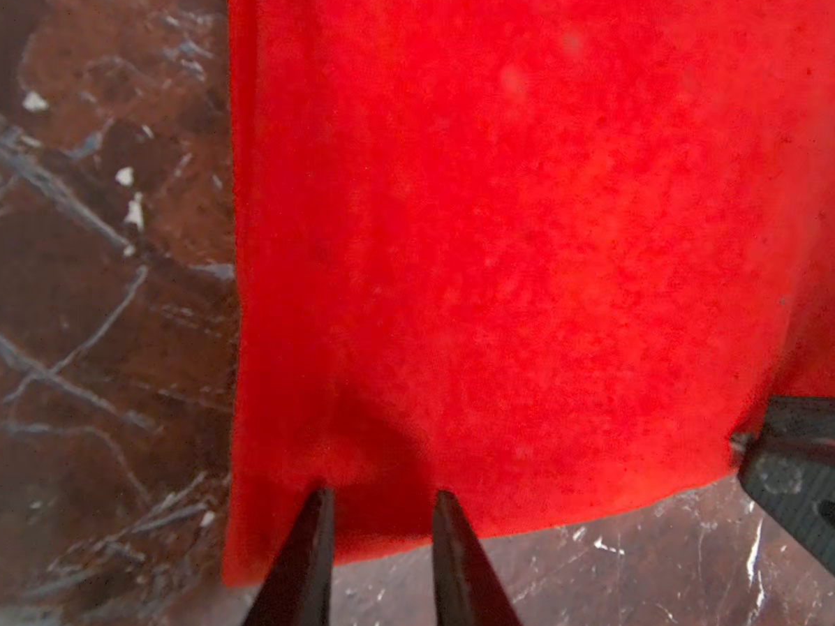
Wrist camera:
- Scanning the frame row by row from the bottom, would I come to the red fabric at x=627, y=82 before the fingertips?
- no
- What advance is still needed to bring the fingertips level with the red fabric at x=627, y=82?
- 4.5 centimeters
